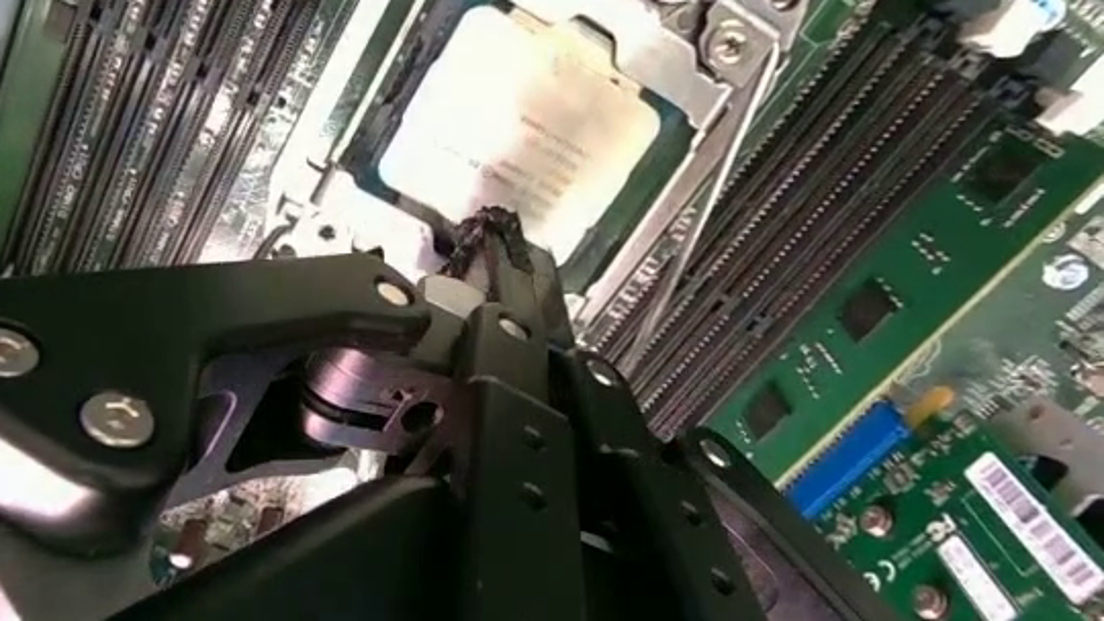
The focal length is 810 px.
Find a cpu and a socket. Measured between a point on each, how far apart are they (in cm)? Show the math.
Cpu: pixel (514, 123), depth ≈ 15.1 cm
Socket: pixel (728, 39), depth ≈ 14.6 cm
Gap across the image ≈ 4.1 cm
Depth gap = 15.1 - 14.6 = 0.5 cm
Total distance = √(gap across the image² + depth gap²) = √(4.1² + 0.5²) = 4.1 cm
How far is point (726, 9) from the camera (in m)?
0.143
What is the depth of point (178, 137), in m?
0.159
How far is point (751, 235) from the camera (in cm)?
16.8
